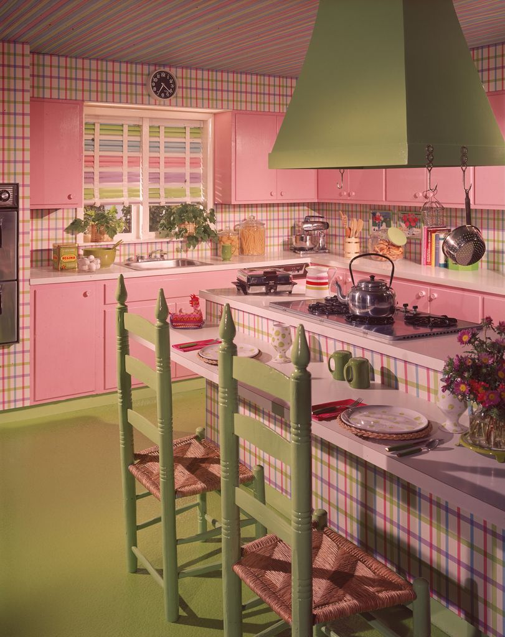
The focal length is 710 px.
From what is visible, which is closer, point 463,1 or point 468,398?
point 468,398

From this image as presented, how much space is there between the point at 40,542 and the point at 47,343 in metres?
1.94

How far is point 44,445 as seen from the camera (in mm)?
4473

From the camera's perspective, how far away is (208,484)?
106 inches

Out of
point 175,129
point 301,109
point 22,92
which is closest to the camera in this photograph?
point 301,109

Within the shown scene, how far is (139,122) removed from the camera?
5883 mm

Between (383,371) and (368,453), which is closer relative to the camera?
(368,453)

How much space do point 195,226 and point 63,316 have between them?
1490 millimetres

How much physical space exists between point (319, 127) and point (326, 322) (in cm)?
89

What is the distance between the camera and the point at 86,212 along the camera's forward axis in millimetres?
5645

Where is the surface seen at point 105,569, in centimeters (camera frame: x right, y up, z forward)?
(-63, -108, 305)

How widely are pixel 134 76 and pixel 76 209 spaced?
112 cm

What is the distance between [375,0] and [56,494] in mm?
2870

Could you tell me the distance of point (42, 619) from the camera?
106 inches

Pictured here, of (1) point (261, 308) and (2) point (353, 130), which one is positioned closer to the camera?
(2) point (353, 130)

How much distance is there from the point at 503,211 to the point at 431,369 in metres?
2.92

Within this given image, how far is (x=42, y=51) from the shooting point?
198 inches

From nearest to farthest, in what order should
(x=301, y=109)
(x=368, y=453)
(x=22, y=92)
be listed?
(x=368, y=453)
(x=301, y=109)
(x=22, y=92)

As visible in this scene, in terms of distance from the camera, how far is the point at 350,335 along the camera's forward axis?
10.0ft

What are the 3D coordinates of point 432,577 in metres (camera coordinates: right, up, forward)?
(0.66, -0.96, 2.62)

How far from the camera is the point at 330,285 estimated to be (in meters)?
3.97

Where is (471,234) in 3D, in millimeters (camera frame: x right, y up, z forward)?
(968, 373, 3145)

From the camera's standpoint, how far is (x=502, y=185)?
4.84 meters
